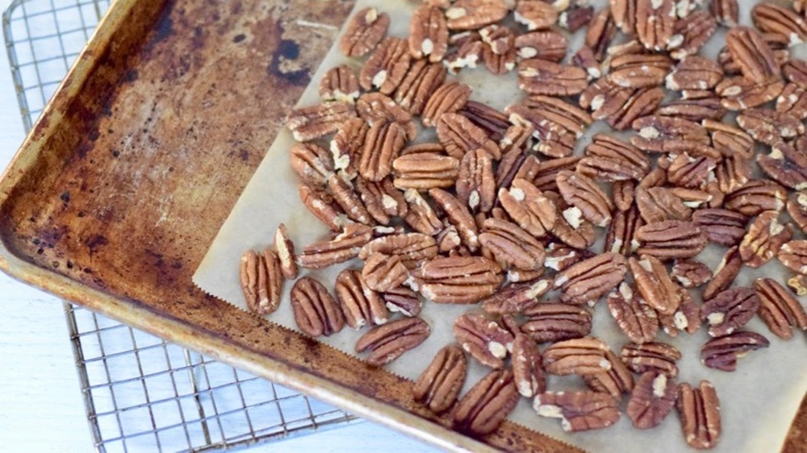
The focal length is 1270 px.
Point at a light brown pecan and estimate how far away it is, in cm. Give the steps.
Location: (579, 409)
Endpoints: (533, 404), (618, 413)
Apparent size = sqrt((618 - 533)**2 + (413 - 404)**2) = 85 px
True size ~ 3.0 cm
Distance = focal length * true size / apparent size = 1270 * 3.0 / 85 = 44.8 cm
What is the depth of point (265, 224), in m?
0.478
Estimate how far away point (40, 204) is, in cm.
48.2
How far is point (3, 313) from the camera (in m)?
0.523
